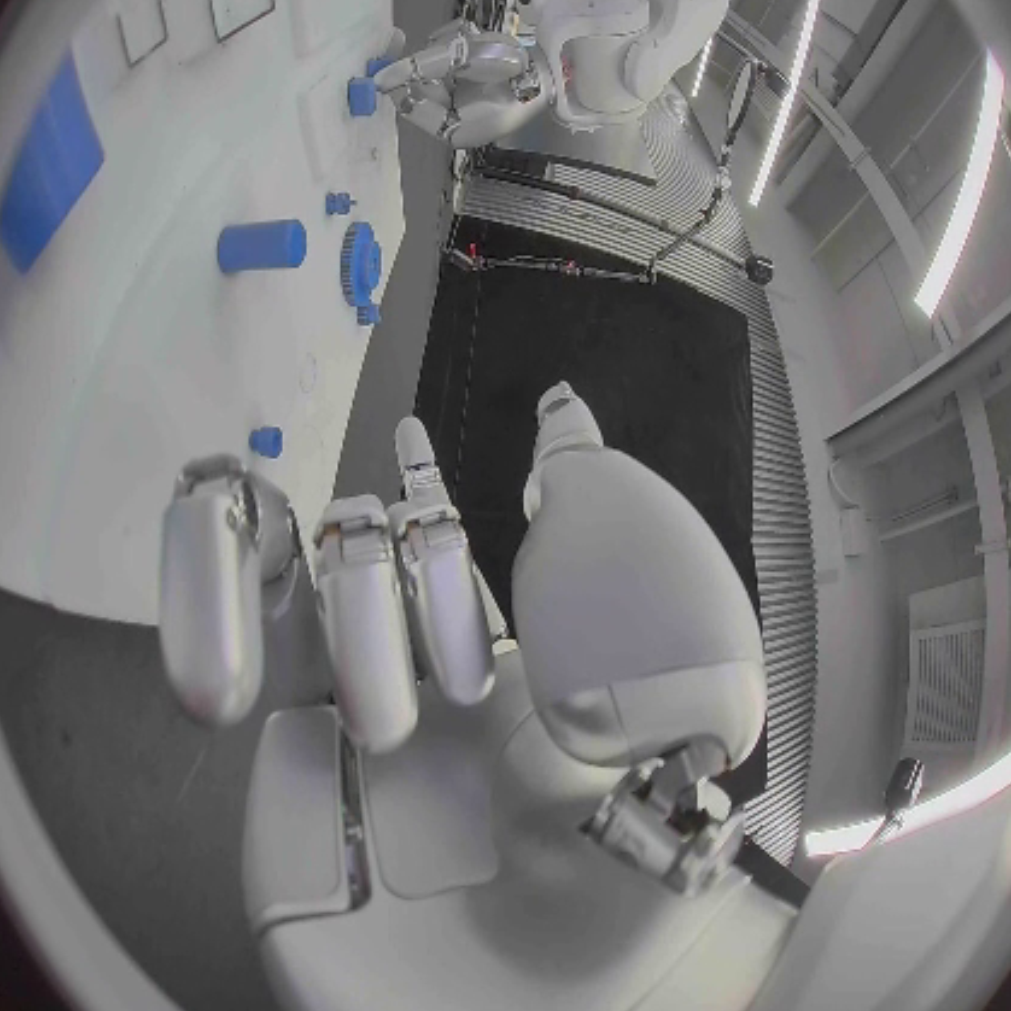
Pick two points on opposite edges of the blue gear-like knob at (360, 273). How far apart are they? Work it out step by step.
Physical span ≈ 7.7 cm
Edges: (360, 223), (360, 324)
Span in the image = 324 - 223 = 101 px
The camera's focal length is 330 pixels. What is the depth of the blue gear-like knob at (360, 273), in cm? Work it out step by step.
Distance = focal length * physical span / span in the image = 330 * 7.7 / 101 = 25.2 cm
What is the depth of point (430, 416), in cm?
105.2
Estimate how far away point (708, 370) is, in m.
1.281
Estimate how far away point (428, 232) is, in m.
0.561
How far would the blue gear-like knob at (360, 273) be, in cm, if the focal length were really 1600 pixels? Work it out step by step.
Distance = focal length * physical span / span in the image = 1600 * 7.7 / 101 = 122.0 cm
